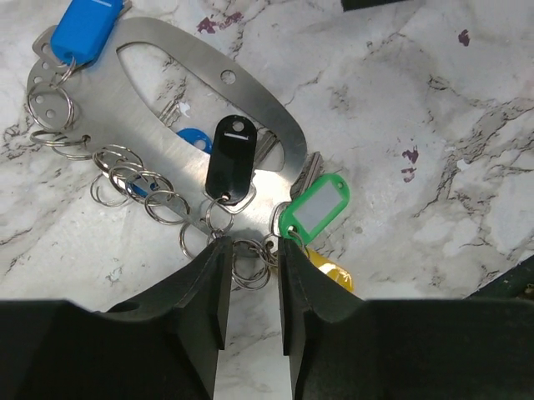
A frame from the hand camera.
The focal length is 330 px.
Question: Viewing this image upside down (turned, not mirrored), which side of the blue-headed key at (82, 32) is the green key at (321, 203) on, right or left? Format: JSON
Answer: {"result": "left"}

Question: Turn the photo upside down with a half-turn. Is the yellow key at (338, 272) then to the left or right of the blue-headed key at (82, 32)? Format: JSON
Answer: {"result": "left"}

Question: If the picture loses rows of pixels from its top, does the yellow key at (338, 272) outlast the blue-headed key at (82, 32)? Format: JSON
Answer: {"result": "yes"}

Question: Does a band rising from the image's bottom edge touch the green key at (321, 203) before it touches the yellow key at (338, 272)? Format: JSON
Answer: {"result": "no"}

